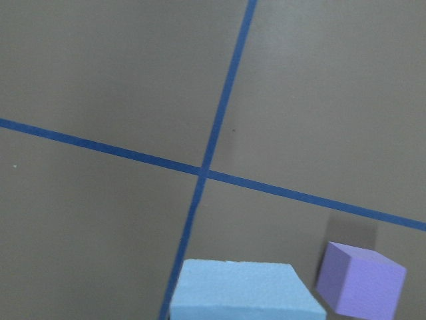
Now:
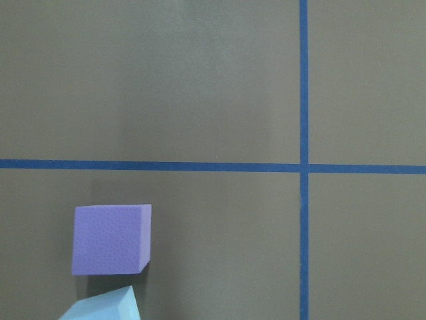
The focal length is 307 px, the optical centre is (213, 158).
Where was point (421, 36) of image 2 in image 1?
out of view
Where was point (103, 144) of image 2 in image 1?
[346, 187]
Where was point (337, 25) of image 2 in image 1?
out of view
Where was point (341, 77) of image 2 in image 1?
out of view
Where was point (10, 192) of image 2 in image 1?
[258, 213]
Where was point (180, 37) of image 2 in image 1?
out of view
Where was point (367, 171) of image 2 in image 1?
out of view
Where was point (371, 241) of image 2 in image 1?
out of view
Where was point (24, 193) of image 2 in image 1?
[269, 216]
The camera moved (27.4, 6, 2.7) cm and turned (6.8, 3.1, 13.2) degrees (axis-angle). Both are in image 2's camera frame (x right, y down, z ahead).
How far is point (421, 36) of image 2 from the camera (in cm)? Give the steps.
Match in image 1: out of view, so can't triangulate
Depth ≈ 38.9 cm
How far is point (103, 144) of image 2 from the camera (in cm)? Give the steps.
Match in image 1: (346, 187)
Lens distortion: small
Without the rotation = (346, 187) rotated by (-6.8, -3.1, -13.2) degrees = (336, 194)
Parallax in x = 336 - 103 = 233 px
Pixels from centre = 336 - 213 = 123 px
Depth = (focal length · move right - pixels from centre · move ahead) / parallax = (307 · 27.4 - 123 · 2.7) / 233 = (8411.8 - 332.1) / 233 = 8079.7 / 233 = 34.7 cm
